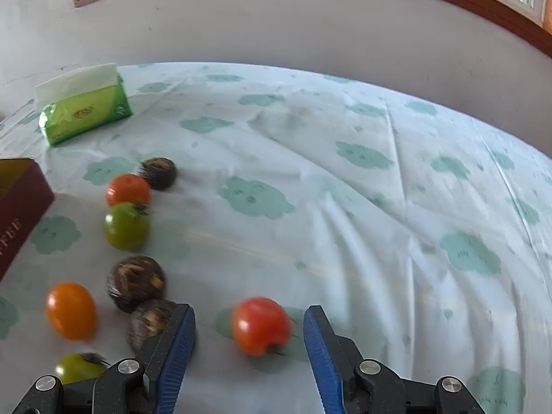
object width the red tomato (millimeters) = 33
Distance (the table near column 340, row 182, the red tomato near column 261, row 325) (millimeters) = 153
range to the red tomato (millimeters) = 143
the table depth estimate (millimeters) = 240
